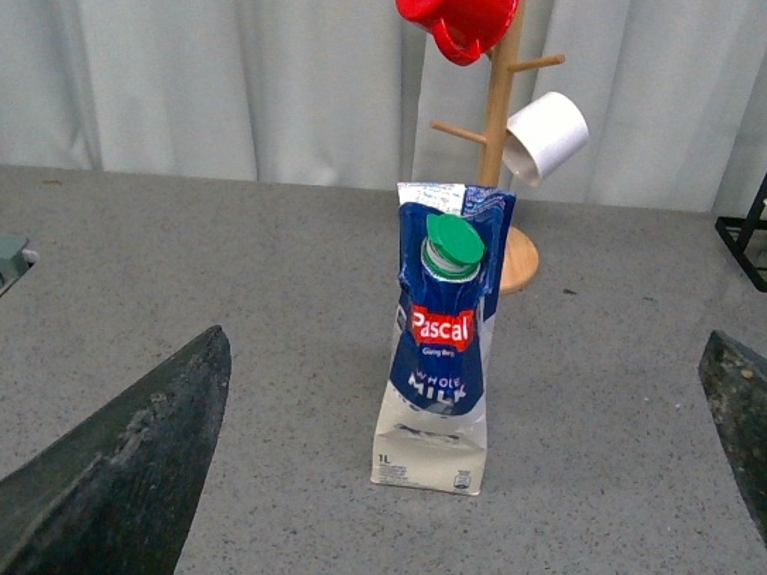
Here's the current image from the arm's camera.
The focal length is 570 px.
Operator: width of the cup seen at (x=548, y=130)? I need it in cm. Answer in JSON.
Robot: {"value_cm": 8.4}
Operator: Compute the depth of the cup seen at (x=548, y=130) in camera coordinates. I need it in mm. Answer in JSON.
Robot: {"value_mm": 513}
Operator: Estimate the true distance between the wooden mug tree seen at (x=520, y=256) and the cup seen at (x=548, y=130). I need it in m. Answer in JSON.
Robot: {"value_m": 0.140}
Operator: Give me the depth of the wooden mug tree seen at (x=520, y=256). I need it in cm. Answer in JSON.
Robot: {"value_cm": 59.1}
